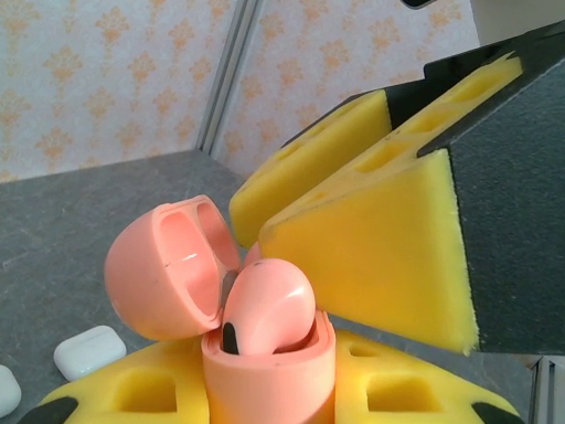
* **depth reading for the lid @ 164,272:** 0.060 m.
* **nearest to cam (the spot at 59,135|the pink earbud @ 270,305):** The pink earbud @ 270,305.
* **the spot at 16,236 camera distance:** 0.507 m.
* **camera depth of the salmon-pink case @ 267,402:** 0.061 m.
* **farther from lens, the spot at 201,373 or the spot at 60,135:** The spot at 60,135.
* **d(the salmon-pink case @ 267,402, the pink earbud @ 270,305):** 0.013 m.
